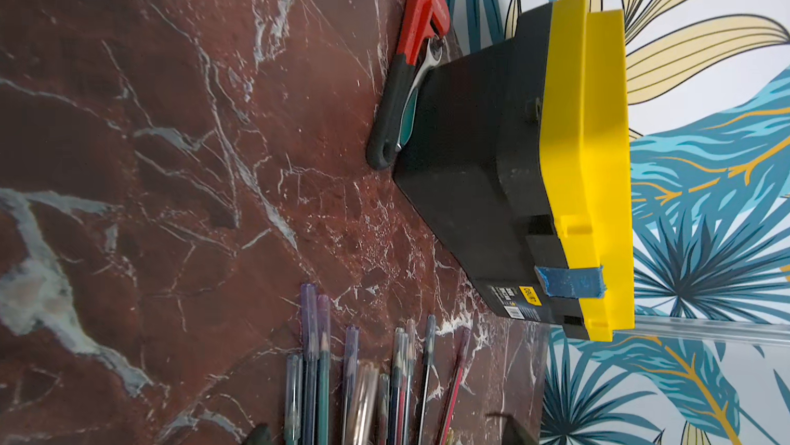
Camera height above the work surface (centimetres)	18
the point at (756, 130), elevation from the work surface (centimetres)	32
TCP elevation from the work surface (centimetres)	12
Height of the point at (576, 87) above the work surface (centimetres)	15
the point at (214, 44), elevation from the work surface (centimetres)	0
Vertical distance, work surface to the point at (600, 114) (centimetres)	17
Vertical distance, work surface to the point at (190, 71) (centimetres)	0
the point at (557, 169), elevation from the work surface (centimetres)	14
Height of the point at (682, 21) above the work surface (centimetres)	24
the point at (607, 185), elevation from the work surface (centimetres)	17
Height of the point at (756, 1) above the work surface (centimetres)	30
